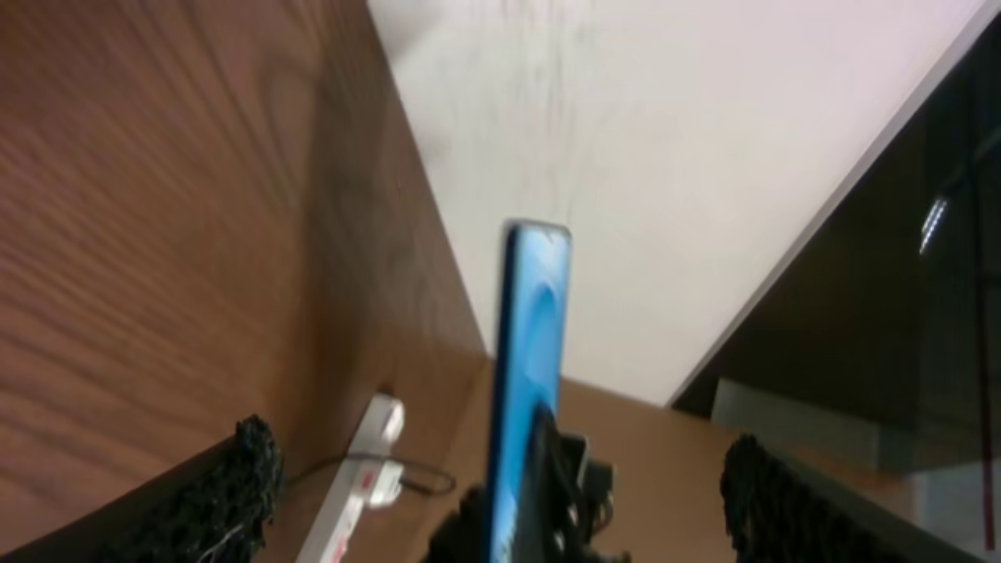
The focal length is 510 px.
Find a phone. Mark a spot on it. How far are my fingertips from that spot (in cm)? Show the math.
Where the fingertips would meet: at (498, 462), depth ≈ 9.5 cm
Phone: at (537, 241), depth ≈ 21.1 cm
Forward = object depth − fingertip depth = 21.1 − 9.5 = 11.6 cm
Right of the fingertips ≈ 1.5 cm
Down from the fingertips ≈ -5.0 cm
Distance = √(forward² + right² + down²) = √(11.6² + 1.5² + (-5.0)²) = 12.7 cm
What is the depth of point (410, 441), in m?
0.74
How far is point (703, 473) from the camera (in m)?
0.88
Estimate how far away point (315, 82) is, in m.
0.34
